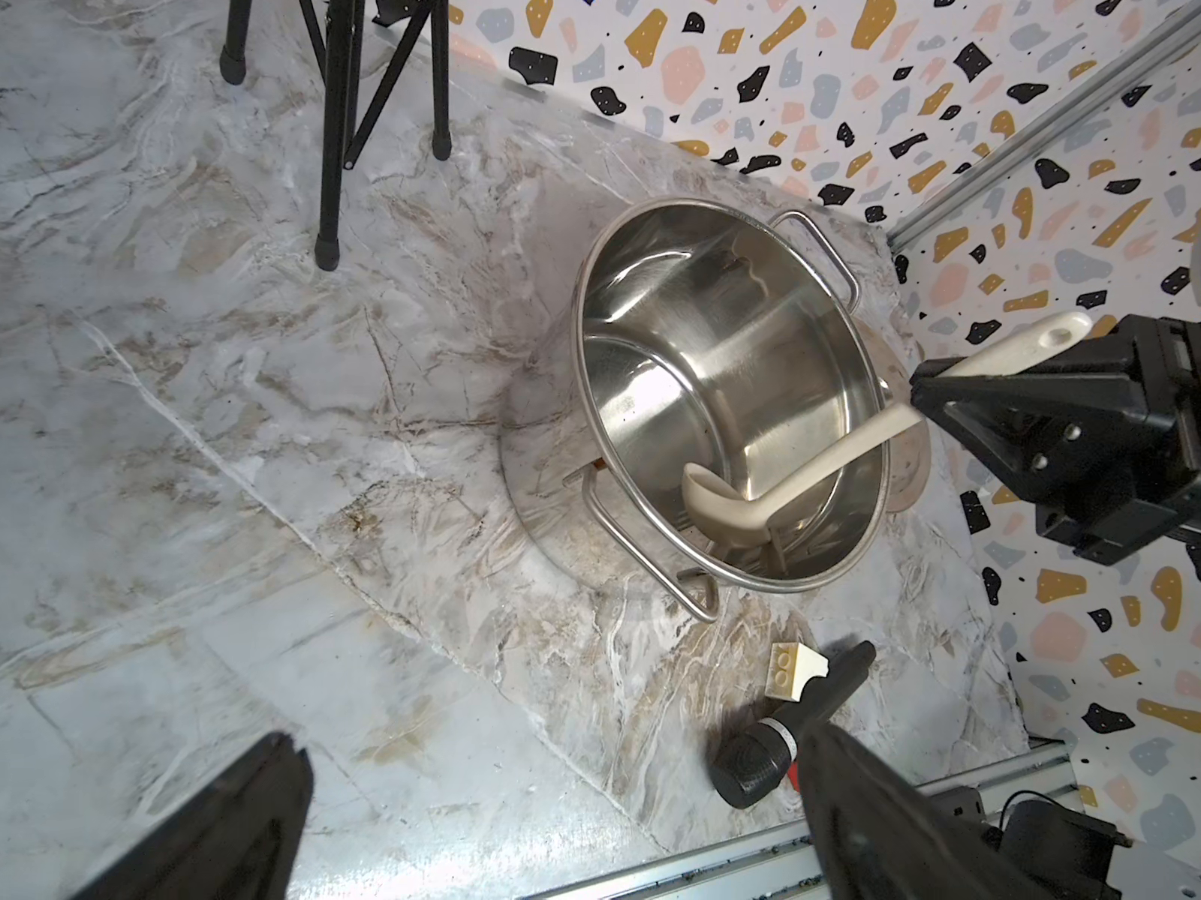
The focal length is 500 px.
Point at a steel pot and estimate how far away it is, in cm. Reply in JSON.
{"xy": [700, 361], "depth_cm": 52.7}
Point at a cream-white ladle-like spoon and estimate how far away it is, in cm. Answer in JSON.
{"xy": [1025, 351], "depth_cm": 23.3}
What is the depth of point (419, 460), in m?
0.398
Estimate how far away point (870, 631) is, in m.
0.551
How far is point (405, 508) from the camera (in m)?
0.383
